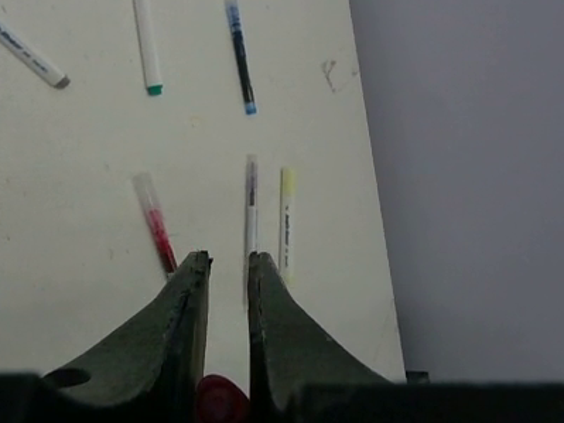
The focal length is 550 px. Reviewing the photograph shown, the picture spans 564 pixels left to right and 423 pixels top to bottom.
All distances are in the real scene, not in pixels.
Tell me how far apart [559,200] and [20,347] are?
0.639 m

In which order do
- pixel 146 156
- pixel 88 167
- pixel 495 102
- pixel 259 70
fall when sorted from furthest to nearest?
pixel 495 102
pixel 259 70
pixel 146 156
pixel 88 167

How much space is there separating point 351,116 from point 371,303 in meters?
0.250

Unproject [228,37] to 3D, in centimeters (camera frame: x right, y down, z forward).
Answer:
(-5.5, -17.7, 54.7)

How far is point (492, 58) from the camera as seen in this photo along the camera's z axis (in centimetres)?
73.3

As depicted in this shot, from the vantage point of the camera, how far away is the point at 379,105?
2.714ft

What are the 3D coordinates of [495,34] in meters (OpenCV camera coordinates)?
(0.287, -0.237, 0.727)

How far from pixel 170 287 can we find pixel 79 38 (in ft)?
1.144

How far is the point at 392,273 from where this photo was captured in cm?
84.7

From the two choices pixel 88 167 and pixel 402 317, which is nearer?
pixel 88 167

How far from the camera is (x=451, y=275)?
79.8 cm

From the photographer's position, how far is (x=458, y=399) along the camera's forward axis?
0.034 metres

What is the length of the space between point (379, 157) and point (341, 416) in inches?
32.31

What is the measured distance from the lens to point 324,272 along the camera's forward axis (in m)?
0.650

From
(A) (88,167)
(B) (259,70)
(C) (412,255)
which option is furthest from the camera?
(C) (412,255)

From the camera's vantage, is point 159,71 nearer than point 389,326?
Yes

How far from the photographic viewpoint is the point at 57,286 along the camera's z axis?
37.4 cm

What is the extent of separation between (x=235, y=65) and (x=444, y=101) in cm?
35.6

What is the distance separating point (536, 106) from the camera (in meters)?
0.711

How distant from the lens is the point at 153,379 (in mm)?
72

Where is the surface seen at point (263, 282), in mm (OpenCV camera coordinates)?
(-4, 15, 117)

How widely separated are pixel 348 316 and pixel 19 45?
478 millimetres

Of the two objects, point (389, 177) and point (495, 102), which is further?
point (389, 177)
